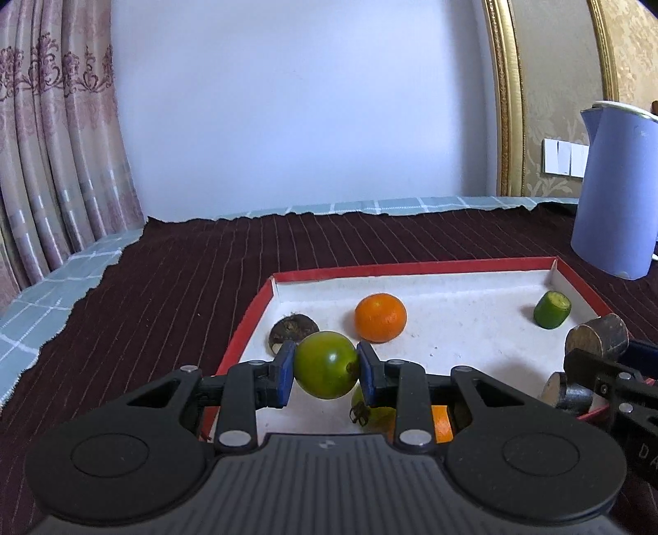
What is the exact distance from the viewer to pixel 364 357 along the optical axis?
0.124m

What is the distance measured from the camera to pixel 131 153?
916mm

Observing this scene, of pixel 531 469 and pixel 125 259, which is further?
pixel 125 259

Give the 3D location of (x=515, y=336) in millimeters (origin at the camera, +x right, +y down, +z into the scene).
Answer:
(164, 54, 227)

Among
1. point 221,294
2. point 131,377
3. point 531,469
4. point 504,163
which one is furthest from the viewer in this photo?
point 504,163

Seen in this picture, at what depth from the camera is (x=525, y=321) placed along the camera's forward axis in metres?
0.240

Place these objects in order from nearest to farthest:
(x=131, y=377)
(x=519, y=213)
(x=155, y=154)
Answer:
(x=131, y=377), (x=519, y=213), (x=155, y=154)

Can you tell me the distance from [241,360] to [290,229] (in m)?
0.322

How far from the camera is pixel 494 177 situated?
0.687 m

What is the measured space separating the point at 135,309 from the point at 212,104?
0.741m

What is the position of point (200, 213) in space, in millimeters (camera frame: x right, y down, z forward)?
(-435, -210, 990)

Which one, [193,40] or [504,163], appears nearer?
[504,163]

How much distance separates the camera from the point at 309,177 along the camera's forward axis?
0.870m

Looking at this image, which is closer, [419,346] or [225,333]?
[419,346]

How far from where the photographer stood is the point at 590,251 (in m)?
0.311

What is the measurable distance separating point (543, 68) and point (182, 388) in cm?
89.6

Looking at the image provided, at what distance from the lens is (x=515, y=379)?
18.9cm

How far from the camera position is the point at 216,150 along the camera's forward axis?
872 mm

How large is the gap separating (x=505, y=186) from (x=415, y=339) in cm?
61.6

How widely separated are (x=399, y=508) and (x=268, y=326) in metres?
0.247

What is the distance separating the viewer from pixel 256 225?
551 mm

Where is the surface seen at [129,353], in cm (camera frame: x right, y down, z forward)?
(-20.3, 8.2, 26.3)

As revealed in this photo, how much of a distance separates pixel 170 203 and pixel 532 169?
3.770ft
